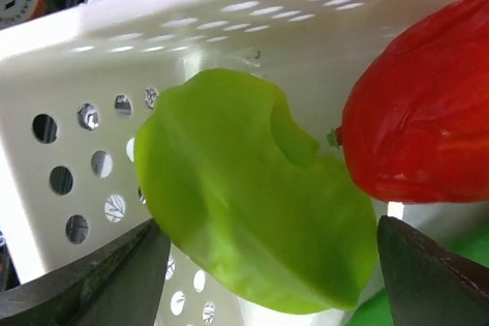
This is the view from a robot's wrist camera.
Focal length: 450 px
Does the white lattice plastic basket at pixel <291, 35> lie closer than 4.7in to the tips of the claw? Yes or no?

yes

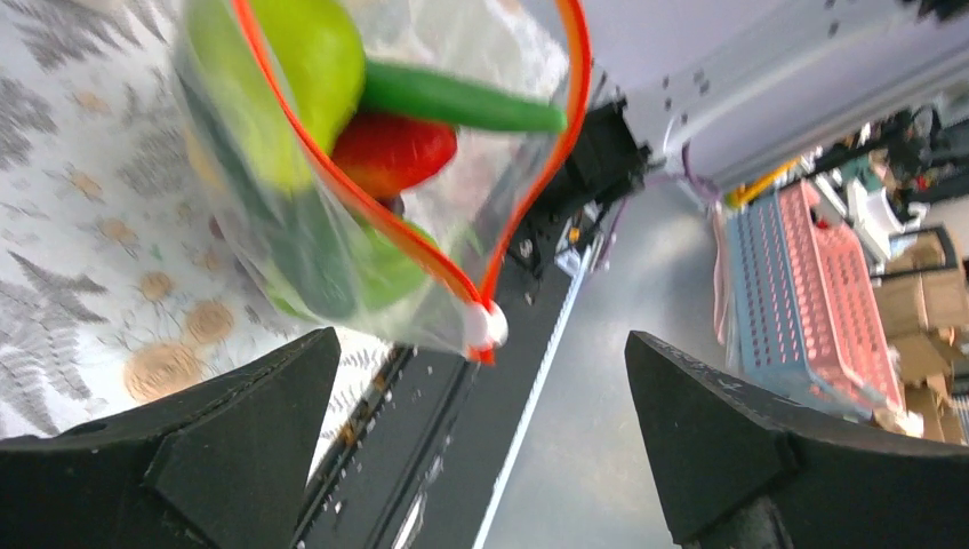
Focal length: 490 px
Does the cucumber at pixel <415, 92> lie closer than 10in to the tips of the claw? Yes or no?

yes

